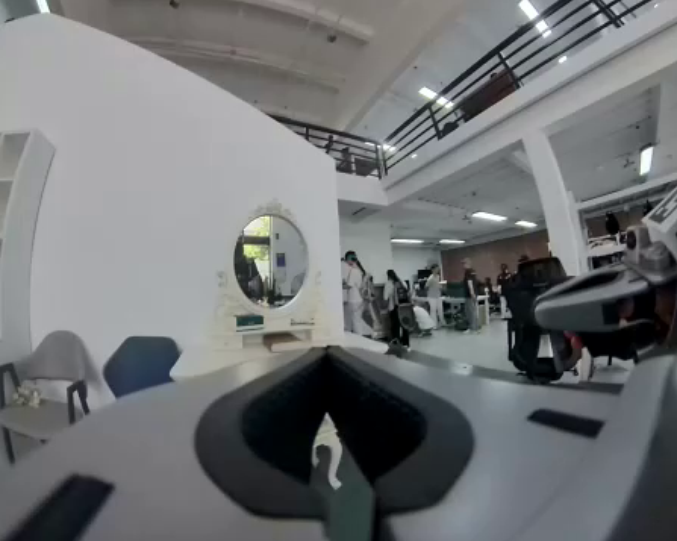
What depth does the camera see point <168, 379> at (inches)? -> About 39.3 inches.
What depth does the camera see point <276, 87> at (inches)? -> About 153.9 inches.
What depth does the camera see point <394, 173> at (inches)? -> About 128.1 inches.
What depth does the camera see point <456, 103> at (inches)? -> About 92.1 inches.
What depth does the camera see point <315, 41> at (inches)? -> About 117.2 inches.
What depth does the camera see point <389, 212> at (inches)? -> About 159.3 inches.
